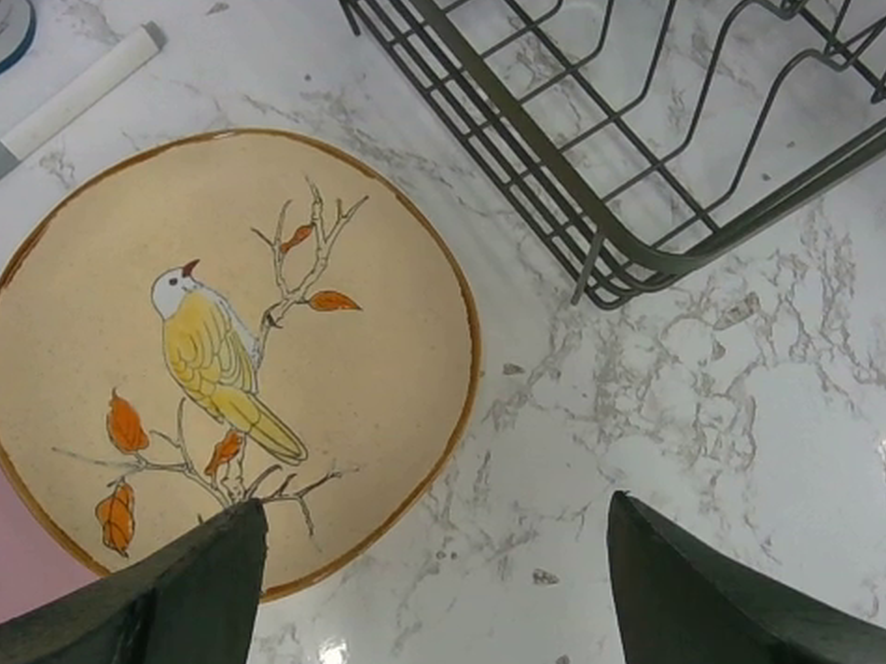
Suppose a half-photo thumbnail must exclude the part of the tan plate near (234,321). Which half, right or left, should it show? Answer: Right.
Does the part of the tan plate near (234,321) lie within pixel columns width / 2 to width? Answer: No.
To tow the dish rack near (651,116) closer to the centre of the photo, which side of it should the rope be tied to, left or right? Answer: Left.
